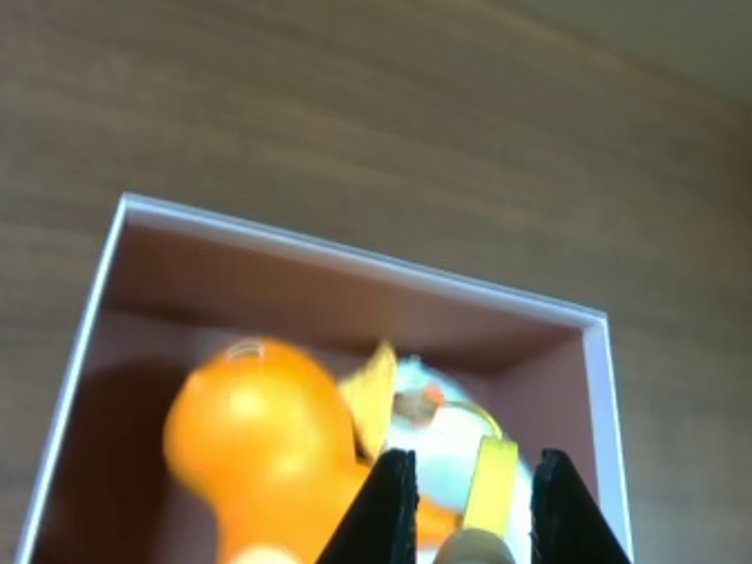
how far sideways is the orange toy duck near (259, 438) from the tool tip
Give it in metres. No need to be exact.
left 0.07 metres
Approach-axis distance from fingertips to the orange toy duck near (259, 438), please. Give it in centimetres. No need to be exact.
12 centimetres
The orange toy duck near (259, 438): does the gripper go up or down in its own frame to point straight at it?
down
